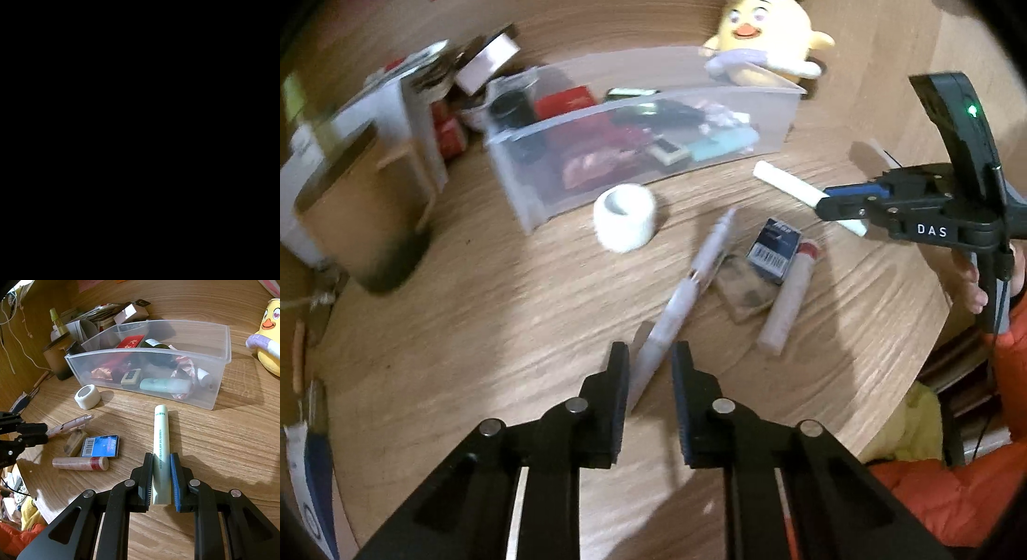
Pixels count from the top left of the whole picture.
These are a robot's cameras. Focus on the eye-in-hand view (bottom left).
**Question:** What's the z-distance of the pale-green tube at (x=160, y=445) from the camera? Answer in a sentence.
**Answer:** The pale-green tube at (x=160, y=445) lies at roughly 124 millimeters from the camera.

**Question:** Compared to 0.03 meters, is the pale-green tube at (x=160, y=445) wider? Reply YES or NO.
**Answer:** NO

